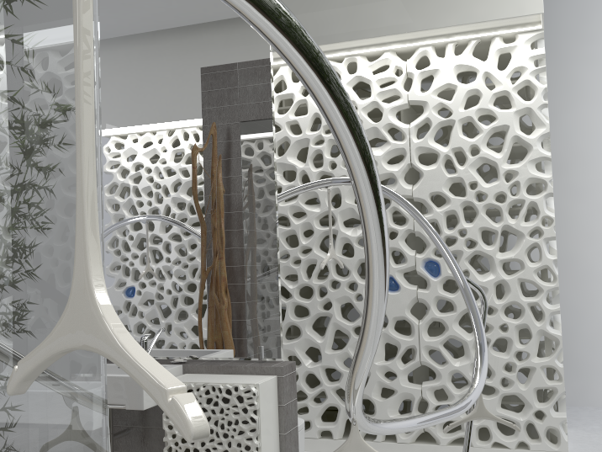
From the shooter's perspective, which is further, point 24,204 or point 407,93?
point 407,93

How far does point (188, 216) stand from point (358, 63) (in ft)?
8.62

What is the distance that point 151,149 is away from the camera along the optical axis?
3.92 m

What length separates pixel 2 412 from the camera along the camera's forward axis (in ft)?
5.53

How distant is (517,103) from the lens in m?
5.54

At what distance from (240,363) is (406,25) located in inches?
115

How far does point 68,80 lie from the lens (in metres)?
2.00

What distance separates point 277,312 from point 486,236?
350 cm

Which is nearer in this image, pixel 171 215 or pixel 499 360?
pixel 171 215

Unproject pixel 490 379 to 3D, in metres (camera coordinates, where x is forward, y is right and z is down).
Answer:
(5.56, 1.38, 1.12)

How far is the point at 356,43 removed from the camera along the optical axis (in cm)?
578

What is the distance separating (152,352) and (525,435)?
2981 millimetres

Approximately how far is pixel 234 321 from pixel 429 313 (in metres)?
2.34

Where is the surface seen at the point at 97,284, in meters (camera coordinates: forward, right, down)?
(0.83, -0.23, 0.07)

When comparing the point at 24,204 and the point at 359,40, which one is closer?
the point at 24,204

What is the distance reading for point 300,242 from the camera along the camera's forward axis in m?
6.01

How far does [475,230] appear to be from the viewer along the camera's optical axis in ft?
18.4

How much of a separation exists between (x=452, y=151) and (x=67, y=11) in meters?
4.10

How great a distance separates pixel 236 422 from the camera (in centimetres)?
358

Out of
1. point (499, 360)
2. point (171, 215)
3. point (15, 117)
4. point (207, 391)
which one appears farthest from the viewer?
point (499, 360)

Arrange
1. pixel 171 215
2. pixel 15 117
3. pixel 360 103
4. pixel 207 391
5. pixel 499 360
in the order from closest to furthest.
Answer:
pixel 15 117
pixel 207 391
pixel 171 215
pixel 499 360
pixel 360 103

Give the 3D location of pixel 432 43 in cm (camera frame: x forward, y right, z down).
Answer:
(571, 99, -138)

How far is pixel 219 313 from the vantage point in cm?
377
